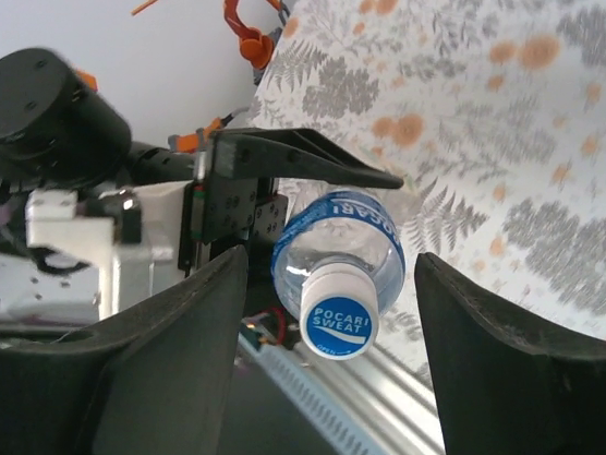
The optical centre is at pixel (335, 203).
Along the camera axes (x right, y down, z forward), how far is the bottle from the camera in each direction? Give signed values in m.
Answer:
(0.002, 0.025, 0.175)
